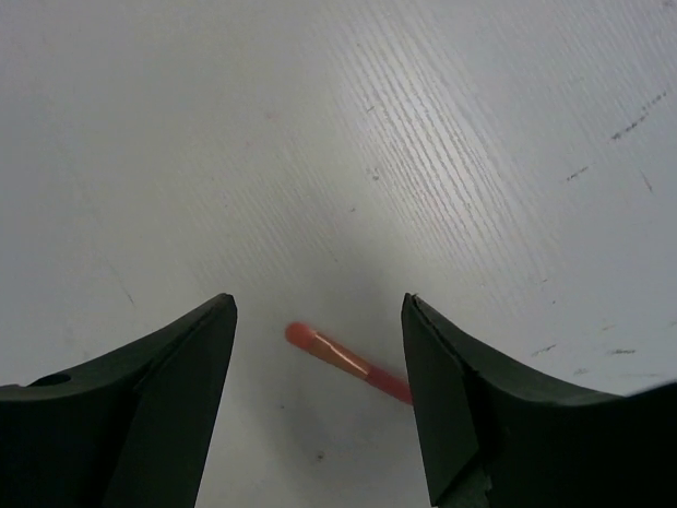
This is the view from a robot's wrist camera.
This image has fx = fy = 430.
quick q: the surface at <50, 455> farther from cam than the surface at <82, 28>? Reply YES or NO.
NO.
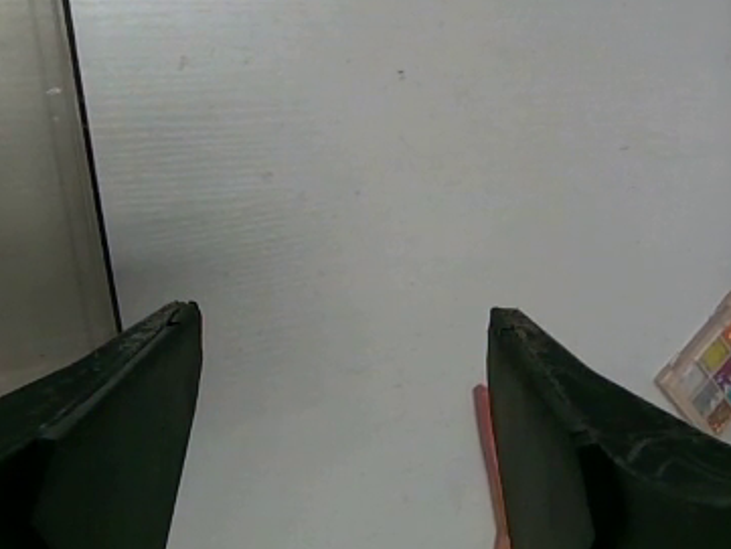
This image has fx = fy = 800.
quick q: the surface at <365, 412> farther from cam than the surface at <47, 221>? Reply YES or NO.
YES.
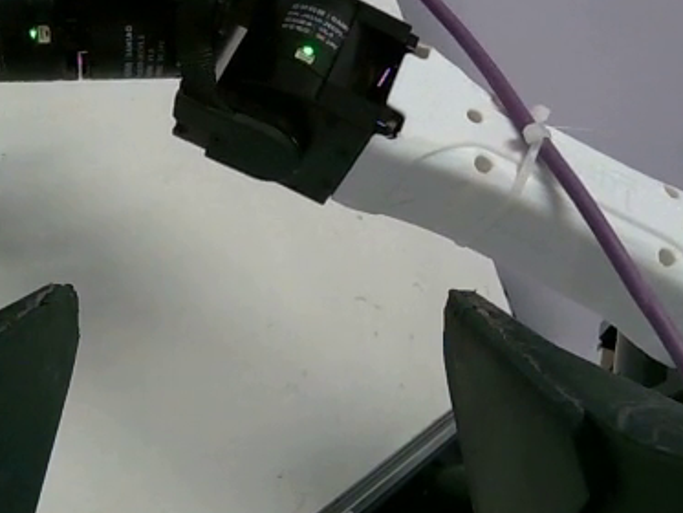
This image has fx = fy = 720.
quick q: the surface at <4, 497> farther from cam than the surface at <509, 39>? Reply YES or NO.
NO.
